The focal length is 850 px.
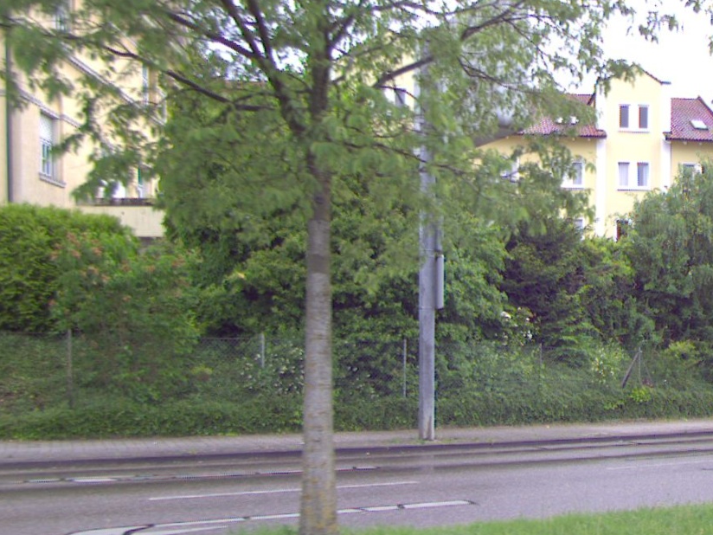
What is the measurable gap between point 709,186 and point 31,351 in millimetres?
16941

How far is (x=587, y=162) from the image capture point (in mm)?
6356

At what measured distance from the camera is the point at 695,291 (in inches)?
889

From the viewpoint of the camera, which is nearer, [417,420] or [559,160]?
[559,160]

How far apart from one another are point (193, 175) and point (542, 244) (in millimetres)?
16541

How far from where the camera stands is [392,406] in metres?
16.5

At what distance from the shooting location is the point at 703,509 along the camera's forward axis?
6741 millimetres

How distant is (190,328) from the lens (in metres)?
15.7

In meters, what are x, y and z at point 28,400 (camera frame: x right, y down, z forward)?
(-5.21, 2.14, 15.25)

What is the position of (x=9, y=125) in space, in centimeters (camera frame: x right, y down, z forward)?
(-736, -291, 2123)

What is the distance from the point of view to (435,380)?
17.7 metres

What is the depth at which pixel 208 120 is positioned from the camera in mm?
5545

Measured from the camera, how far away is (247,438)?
1409 centimetres

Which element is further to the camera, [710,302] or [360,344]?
[710,302]

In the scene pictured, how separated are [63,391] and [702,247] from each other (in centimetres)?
1610

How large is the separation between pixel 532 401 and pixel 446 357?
6.71ft

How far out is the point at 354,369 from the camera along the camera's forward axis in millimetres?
16930

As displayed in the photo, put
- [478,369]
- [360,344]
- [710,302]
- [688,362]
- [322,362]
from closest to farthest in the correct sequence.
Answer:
[322,362] < [360,344] < [478,369] < [688,362] < [710,302]

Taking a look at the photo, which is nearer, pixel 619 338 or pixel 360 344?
pixel 360 344

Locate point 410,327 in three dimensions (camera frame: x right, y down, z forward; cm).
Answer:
(108, 112, 1694)

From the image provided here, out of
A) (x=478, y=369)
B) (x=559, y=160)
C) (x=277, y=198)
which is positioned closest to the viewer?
(x=277, y=198)

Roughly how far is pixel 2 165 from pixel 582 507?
17692 millimetres

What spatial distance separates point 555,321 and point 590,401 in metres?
2.49
